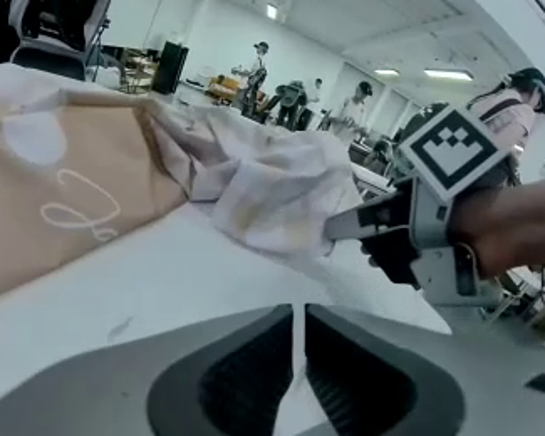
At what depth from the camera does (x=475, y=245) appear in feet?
0.504

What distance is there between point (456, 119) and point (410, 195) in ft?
0.233

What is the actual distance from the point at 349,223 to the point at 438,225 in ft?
0.291

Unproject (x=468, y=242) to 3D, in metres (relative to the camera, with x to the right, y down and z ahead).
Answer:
(0.143, 0.022, 0.156)

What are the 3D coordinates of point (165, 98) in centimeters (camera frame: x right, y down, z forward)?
(-218.3, -232.2, 452.2)

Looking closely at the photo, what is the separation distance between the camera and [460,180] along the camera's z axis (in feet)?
0.475

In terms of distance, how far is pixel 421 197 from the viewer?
6.58 inches

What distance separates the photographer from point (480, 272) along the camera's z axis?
155 mm

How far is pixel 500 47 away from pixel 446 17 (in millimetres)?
734

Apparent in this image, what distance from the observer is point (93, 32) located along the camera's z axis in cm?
73.7

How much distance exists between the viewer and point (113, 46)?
2.932 metres

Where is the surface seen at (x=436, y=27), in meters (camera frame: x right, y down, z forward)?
(2.028, -2.336, 2.213)

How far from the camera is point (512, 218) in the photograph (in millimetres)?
131

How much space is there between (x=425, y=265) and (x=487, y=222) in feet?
0.197

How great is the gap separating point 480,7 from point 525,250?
8.771ft

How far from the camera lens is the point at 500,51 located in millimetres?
1860

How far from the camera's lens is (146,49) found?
387.9cm

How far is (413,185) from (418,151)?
0.027 meters
